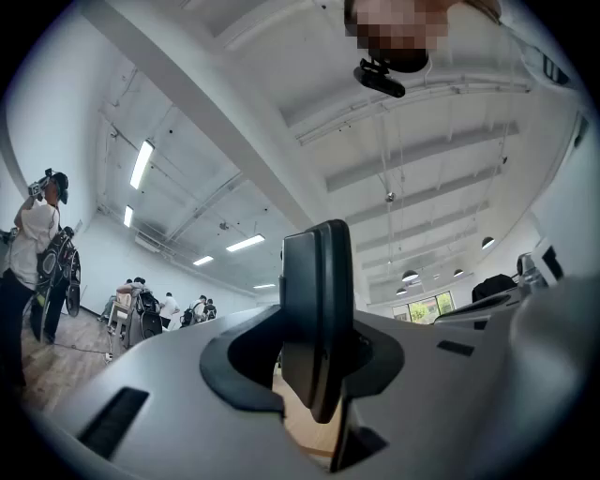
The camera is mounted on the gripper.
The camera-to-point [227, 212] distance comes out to 3.52 meters.
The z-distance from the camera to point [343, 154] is 2.32 meters.
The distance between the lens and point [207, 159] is 2.14 meters.
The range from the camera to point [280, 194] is 1.26 meters.
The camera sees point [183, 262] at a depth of 4.61 meters.
